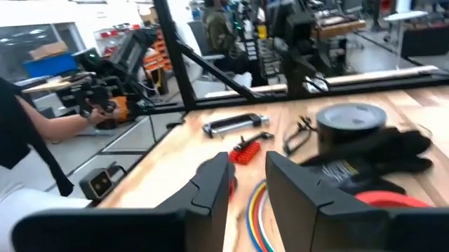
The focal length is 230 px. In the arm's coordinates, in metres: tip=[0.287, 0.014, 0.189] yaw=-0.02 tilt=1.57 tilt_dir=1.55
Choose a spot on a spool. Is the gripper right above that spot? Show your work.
Spool: pixel (353, 115)
Where the gripper would land: below the image
Gap right in the image: about 0.210 m
Gap up in the image: about 0.302 m
Image right, in the arm's axes = (cos(yaw), sin(yaw)) = (cos(-0.02), sin(-0.02)) = (1.000, -0.020)
Image up, in the arm's axes = (-sin(yaw), cos(yaw)) = (0.020, 1.000)
Move = gap right * image right + gap up * image up = 0.210 * (1.000, -0.020) + 0.302 * (0.020, 1.000) = (0.216, 0.298) m
New position = tip + move = (0.287, 0.014) + (0.216, 0.298) = (0.503, 0.312) m
Distance to move = sqrt(0.216^2 + 0.298^2) = 0.368 m
Lined up (within 0.02 m)? 0.368 >= 0.02, so no
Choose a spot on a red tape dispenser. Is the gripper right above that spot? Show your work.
Red tape dispenser: pixel (247, 149)
Where the gripper would land: below the image
Gap right in the image: about 0.009 m
Gap up in the image: about 0.323 m
Image right, in the arm's axes = (cos(yaw), sin(yaw)) = (cos(-0.02), sin(-0.02)) = (1.000, -0.020)
Image up, in the arm's axes = (-sin(yaw), cos(yaw)) = (0.020, 1.000)
Move = gap right * image right + gap up * image up = 0.009 * (1.000, -0.020) + 0.323 * (0.020, 1.000) = (0.015, 0.323) m
New position = tip + move = (0.287, 0.014) + (0.015, 0.323) = (0.302, 0.337) m
Distance to move = sqrt(0.015^2 + 0.323^2) = 0.323 m
Lined up (within 0.02 m)? 0.323 >= 0.02, so no
